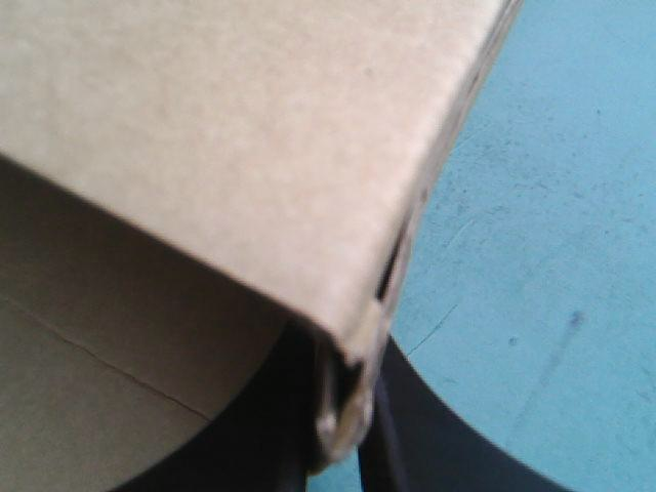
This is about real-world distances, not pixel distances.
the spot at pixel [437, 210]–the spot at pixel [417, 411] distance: 21.3 centimetres
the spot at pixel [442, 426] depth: 7.5 centimetres
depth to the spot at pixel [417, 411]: 8.0 centimetres
